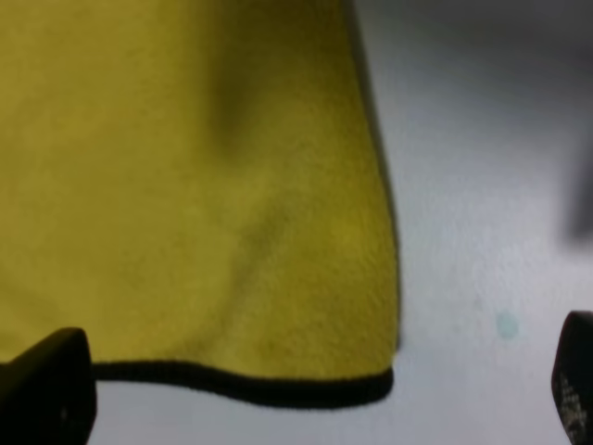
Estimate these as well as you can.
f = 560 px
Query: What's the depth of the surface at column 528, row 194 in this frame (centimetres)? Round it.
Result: Approximately 14 cm.
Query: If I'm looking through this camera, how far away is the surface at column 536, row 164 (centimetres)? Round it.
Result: Approximately 13 cm.
